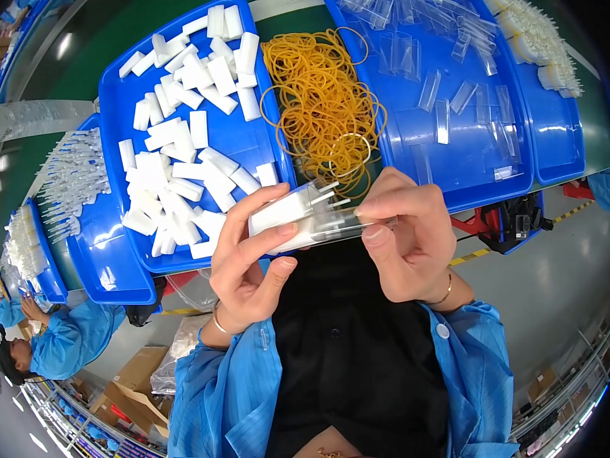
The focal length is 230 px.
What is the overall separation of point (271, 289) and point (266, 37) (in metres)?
0.26

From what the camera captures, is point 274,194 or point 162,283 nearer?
point 274,194

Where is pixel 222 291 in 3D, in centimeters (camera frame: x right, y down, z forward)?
(-6.5, 5.0, 17.4)

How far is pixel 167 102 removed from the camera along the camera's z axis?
8.47 inches

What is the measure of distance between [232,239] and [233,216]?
0.02 meters

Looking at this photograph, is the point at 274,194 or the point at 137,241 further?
the point at 137,241

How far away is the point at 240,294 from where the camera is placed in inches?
7.35

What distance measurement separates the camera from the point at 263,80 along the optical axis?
19.9 cm

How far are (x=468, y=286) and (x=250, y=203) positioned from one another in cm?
33.7

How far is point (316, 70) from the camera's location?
0.631 feet

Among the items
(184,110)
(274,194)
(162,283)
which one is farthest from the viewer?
(162,283)

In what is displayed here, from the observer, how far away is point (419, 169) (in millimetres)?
243

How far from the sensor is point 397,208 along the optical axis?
0.390 ft

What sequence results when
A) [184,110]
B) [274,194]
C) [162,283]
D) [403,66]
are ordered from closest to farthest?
[274,194] → [403,66] → [184,110] → [162,283]

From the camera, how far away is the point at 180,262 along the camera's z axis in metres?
0.29

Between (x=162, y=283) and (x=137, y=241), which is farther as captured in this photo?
(x=162, y=283)

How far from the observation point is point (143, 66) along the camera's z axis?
201 millimetres

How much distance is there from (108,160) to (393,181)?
1.144 feet

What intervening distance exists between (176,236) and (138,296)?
0.520ft

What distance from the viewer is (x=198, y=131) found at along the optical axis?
0.752 feet

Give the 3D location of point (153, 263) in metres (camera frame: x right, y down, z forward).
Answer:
(-0.215, 0.049, 0.282)

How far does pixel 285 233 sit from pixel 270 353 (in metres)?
0.12

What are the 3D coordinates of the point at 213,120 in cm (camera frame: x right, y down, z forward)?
(-10.3, -12.7, 23.6)
